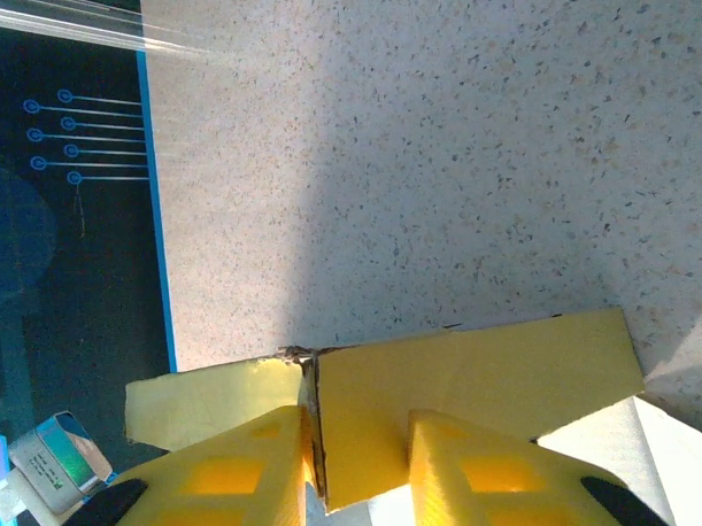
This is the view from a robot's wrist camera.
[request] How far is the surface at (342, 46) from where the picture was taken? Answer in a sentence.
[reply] From where the picture was taken, the surface at (342, 46) is about 27.2 cm away.
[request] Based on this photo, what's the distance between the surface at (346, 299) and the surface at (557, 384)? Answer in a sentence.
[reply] Measured in 3D, the distance from the surface at (346, 299) to the surface at (557, 384) is 17.6 cm.
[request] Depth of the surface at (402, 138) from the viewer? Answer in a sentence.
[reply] The surface at (402, 138) appears at a camera distance of 24.0 cm.
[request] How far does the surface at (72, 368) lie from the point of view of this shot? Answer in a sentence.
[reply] The distance from the camera to the surface at (72, 368) is 61.2 cm.
